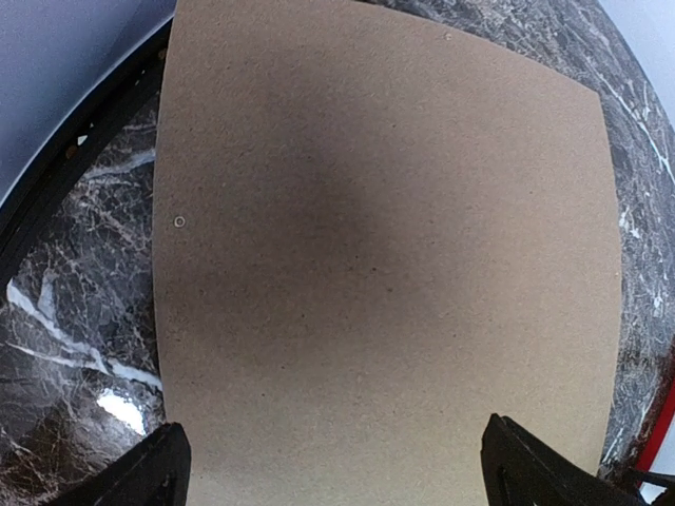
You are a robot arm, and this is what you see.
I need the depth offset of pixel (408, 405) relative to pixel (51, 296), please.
I'd say 0.044 m.
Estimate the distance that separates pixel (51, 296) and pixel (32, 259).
Best guess: 0.017 m.
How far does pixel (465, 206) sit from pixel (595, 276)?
It's about 0.132 m.
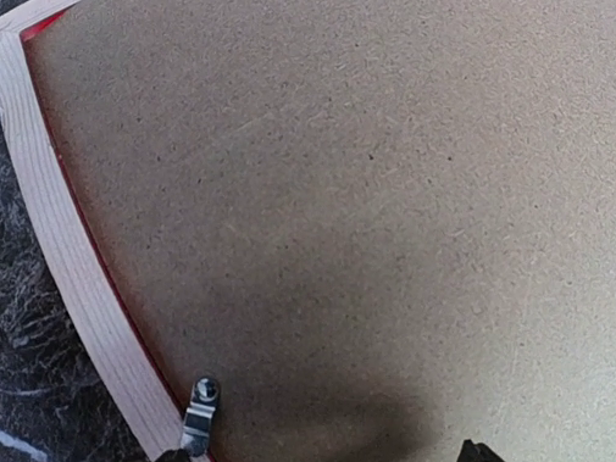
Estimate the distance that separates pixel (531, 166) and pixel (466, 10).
Best guess: 0.061 m.
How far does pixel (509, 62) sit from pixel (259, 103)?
It's about 0.086 m.
